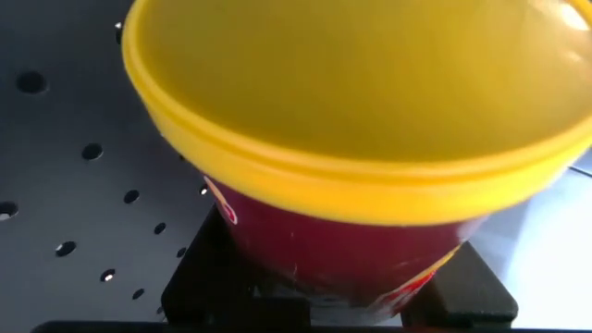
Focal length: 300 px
Operator: Determine the additional camera distance of pixel x=569, y=205 over pixel x=524, y=269. Reply in plain English.
Robot: The range offset of pixel x=569, y=205 beyond pixel x=524, y=269 is 38mm.
Operator: need distance pixel x=516, y=235 to pixel x=556, y=254
Reply in plain English.
Robot: The straight-line distance between pixel x=516, y=235 and pixel x=556, y=254 is 29mm.
Operator: Distance of pixel x=556, y=206 from the lens? Reply in plain English.
Robot: The estimated depth of pixel x=556, y=206 from the camera is 264mm.
Operator: Quick one: depth of pixel x=557, y=199? Reply in plain English.
Robot: The distance from the camera to pixel x=557, y=199 is 269mm.
Operator: Is distance camera to pixel x=550, y=238 smaller than 400mm? Reply YES or NO.
Robot: YES
Operator: Need depth of pixel x=516, y=235 from the camera. Reply in plain English.
Robot: The distance from the camera to pixel x=516, y=235 is 245mm.
Operator: Give me the range from the camera to pixel x=556, y=254. Reply in plain English.
Robot: From the look of it, pixel x=556, y=254 is 235mm from the camera.
